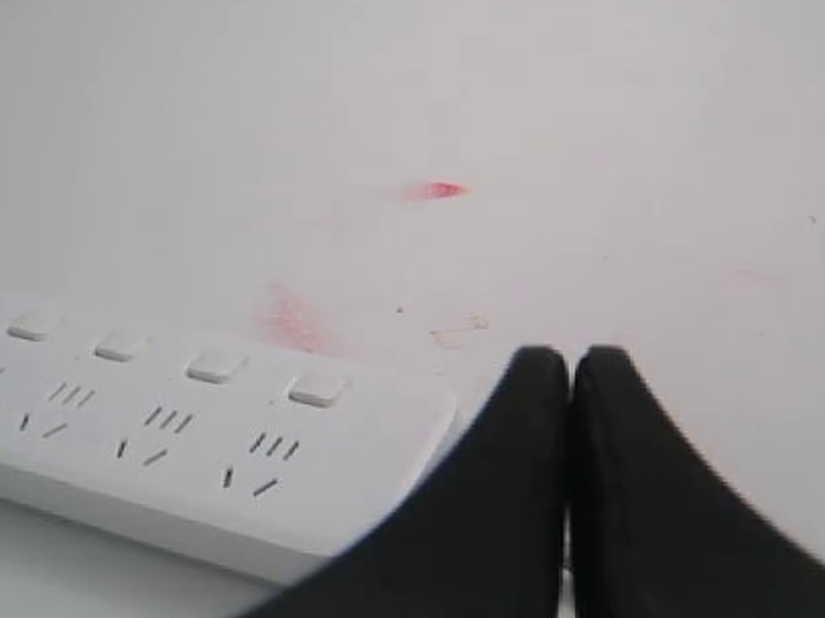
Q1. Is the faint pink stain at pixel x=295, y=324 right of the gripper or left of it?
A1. Left.

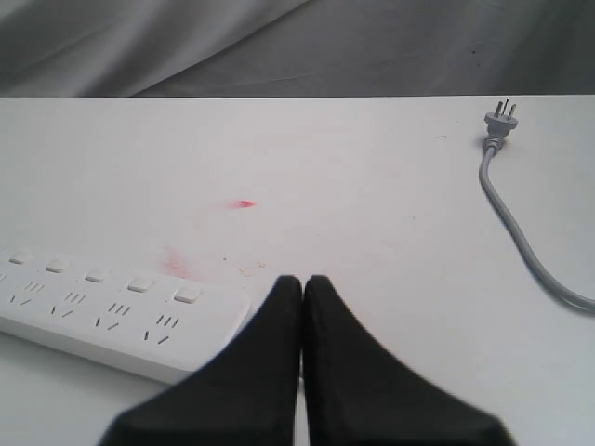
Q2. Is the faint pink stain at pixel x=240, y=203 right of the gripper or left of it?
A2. Left.

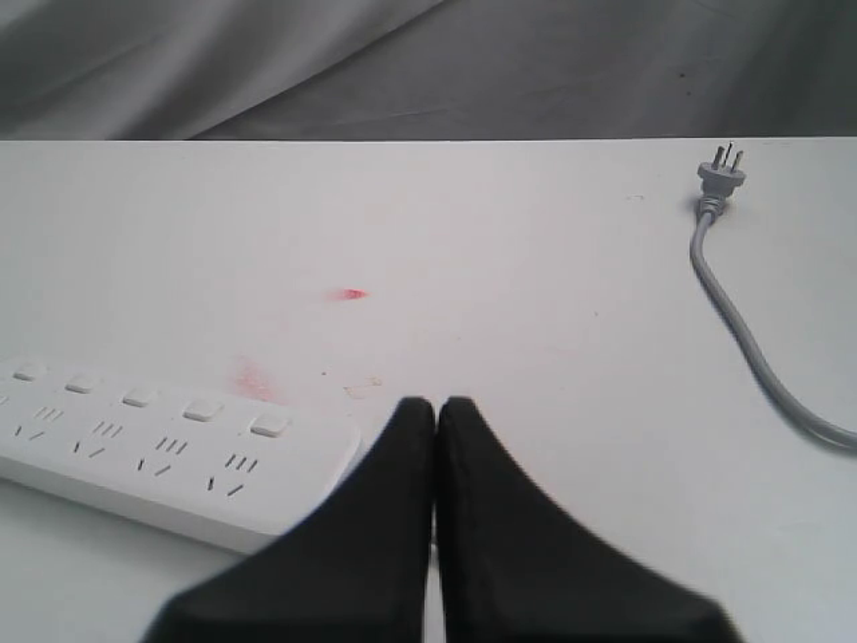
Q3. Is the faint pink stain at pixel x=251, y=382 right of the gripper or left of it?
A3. Left.

